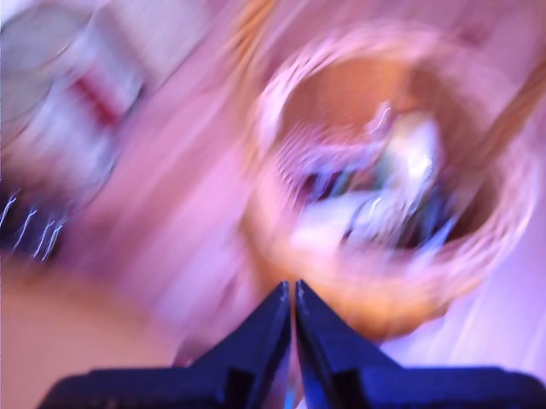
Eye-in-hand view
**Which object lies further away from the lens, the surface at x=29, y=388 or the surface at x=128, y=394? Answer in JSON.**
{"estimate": "surface at x=29, y=388"}

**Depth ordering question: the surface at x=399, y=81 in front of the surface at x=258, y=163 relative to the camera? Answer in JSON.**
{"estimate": false}

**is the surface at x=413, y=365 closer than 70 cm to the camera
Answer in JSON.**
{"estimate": true}

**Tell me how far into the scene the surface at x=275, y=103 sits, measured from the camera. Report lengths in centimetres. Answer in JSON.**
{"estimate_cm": 29.3}

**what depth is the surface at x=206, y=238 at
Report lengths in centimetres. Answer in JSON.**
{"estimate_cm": 38.1}

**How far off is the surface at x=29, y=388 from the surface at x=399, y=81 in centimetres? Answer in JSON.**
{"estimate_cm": 35.0}

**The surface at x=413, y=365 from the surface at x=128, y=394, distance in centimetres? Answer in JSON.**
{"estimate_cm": 29.2}

